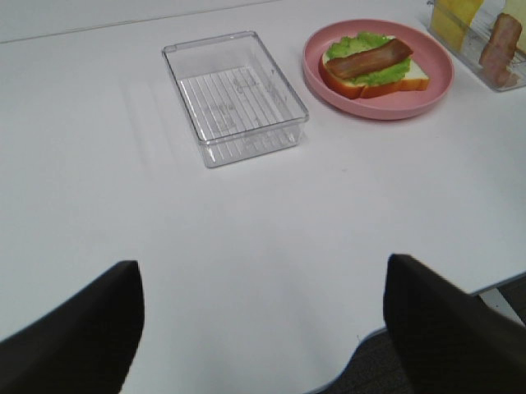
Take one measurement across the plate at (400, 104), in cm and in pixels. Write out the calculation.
Real size ~ 20.7 cm
Edges: (303, 69), (453, 69)
Size in pixels = 453 - 303 = 150 px
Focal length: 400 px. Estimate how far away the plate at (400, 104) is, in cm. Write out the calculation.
Distance from the camera = focal length * real size / size in pixels = 400 * 20.7 / 150 = 55.2 cm
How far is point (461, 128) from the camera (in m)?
0.534
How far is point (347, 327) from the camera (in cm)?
36.1
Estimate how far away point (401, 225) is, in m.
0.433
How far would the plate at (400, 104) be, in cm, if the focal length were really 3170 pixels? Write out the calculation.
Distance from the camera = focal length * real size / size in pixels = 3170 * 20.7 / 150 = 437.5 cm
